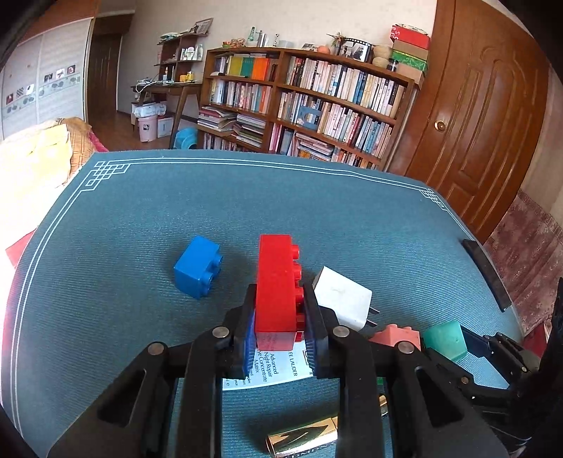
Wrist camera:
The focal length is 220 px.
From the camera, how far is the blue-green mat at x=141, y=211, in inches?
About 7.7 in.

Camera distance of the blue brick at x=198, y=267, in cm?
About 12.8 cm.

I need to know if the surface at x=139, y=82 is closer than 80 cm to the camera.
No.

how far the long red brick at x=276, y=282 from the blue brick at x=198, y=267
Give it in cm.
About 5.3 cm.

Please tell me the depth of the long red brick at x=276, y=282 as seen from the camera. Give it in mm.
About 107 mm.

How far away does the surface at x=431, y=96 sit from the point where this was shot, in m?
About 0.810 m.

